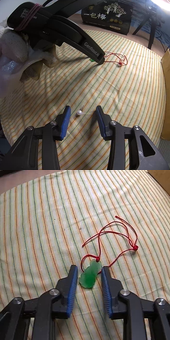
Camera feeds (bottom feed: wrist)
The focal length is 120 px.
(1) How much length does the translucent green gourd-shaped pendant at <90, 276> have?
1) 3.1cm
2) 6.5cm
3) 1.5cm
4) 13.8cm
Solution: 1
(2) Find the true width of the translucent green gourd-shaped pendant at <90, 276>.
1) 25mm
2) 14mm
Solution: 2
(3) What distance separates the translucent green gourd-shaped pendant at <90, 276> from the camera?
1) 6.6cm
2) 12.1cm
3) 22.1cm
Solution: 2
